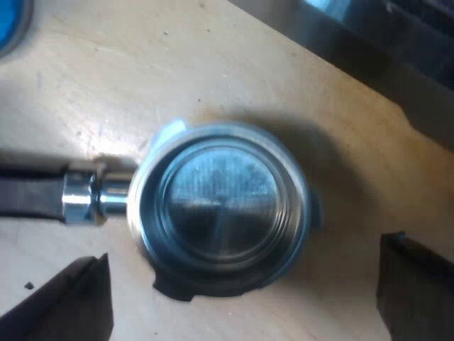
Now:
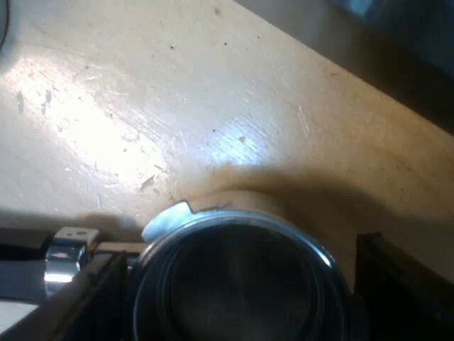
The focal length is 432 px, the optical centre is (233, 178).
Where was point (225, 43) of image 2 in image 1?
[207, 30]
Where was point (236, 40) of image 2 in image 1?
[216, 27]
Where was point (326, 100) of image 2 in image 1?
[288, 74]
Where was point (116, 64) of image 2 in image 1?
[120, 47]
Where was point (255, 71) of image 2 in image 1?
[231, 52]
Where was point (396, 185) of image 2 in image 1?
[344, 142]
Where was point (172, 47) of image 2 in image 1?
[165, 33]
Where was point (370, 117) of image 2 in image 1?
[322, 88]
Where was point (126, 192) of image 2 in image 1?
[127, 152]
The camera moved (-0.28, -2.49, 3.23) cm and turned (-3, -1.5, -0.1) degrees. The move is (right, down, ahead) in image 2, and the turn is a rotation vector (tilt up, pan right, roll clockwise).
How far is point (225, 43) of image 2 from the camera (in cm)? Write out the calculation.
In image 1: (207, 30)
Lens distortion: small
Without the rotation = (207, 30) rotated by (3, 1.5, 0.1) degrees = (218, 4)
Parallax in y = 4 - 43 = -39 px
Pixels from centre = 4 - 178 = -174 px
Depth = (focal length * move down - pixels from centre * move ahead) / parallax = (432 * (-2.49) - (-174) * 3.23) / (-39) = (-1075.68 - (-562.02)) / (-39) = -513.66 / (-39) = 13.2 cm
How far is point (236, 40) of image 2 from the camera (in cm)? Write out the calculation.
In image 1: (216, 27)
Lens distortion: small
Without the rotation = (216, 27) rotated by (3, 1.5, 0.1) degrees = (227, 1)
Parallax in y = 1 - 40 = -39 px
Pixels from centre = 1 - 178 = -177 px
Depth = (focal length * move down - pixels from centre * move ahead) / parallax = (432 * (-2.49) - (-177) * 3.23) / (-39) = (-1075.68 - (-571.71)) / (-39) = -503.97 / (-39) = 12.9 cm
